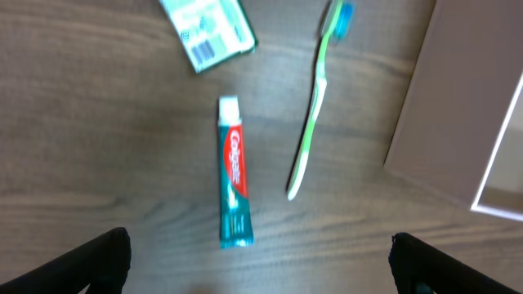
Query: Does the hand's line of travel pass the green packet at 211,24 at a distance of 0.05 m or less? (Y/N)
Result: N.
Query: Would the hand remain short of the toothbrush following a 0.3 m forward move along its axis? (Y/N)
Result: N.
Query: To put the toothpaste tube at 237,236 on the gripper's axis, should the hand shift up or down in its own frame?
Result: Down.
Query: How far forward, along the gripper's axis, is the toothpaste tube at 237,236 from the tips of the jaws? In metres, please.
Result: 0.120 m.
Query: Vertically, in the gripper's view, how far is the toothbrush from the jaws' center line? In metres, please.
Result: 0.068 m up.
